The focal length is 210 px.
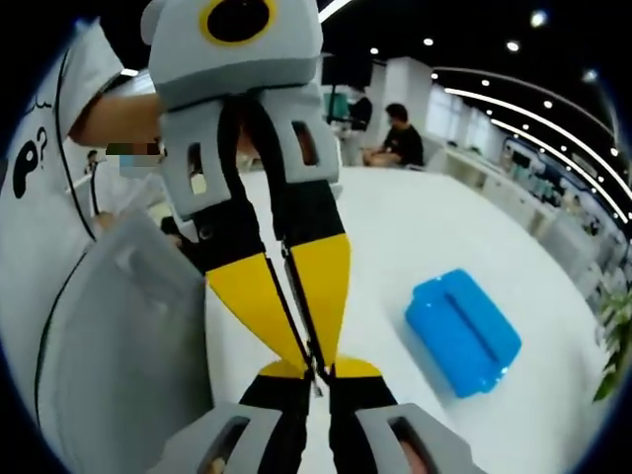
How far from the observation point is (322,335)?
0.252 feet

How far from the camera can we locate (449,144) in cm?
408.3

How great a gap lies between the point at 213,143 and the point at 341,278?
7.2 cm

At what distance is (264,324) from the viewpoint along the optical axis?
71mm

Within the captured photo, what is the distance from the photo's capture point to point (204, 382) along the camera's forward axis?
0.190 metres

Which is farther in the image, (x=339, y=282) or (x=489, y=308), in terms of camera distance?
(x=489, y=308)

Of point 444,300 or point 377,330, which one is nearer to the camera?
point 377,330

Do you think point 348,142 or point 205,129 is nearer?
point 205,129

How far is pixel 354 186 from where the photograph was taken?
2.097 ft

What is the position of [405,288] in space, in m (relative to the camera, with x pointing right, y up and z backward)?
(0.140, -0.061, -0.315)

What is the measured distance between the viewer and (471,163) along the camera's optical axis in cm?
210.1

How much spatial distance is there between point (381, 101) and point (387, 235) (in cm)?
445.9

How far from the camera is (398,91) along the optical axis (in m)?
2.663

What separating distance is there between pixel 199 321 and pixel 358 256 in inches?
11.15

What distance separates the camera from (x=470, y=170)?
102.27 inches

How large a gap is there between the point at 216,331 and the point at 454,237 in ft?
1.791

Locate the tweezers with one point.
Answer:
(299, 311)

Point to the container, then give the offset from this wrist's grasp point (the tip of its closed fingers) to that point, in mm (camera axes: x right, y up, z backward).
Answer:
(464, 331), offset (218, -60, -119)

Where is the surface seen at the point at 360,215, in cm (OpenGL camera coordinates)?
(10.0, 8.4, -48.6)
